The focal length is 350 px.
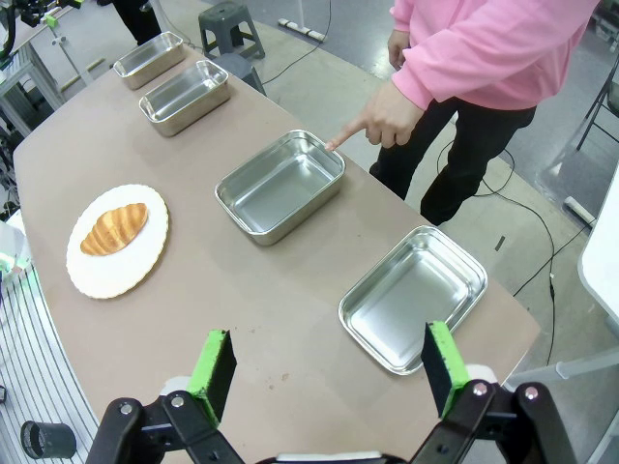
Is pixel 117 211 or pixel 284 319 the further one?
pixel 117 211

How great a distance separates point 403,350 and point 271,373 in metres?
0.18

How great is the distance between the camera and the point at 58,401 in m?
0.57

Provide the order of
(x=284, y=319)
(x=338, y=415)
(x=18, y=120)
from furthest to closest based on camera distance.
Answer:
(x=18, y=120)
(x=284, y=319)
(x=338, y=415)

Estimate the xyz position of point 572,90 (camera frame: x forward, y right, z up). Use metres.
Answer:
(1.873, 1.932, 1.100)

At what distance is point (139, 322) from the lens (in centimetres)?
48.7

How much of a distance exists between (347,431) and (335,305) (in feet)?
0.57

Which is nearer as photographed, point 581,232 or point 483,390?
point 483,390

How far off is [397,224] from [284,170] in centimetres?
21.2

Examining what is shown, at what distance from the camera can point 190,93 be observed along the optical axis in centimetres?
71.0

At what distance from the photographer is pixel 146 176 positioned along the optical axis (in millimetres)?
617

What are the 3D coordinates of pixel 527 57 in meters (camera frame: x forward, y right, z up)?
(0.361, 0.295, 0.247)

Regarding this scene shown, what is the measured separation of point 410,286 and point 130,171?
56.5 centimetres

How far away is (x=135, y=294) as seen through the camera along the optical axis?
20.04 inches

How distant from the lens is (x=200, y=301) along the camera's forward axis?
496 mm

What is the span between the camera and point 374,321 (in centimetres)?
46.0

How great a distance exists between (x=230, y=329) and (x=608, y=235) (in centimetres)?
69.2

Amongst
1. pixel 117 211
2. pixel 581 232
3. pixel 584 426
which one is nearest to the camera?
pixel 117 211

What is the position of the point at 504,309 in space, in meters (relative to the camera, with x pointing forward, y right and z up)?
(0.449, 0.285, -0.103)

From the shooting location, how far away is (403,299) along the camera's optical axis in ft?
1.54

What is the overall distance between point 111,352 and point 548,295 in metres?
1.63

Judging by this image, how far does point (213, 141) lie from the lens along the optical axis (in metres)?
0.64

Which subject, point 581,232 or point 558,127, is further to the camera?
point 558,127
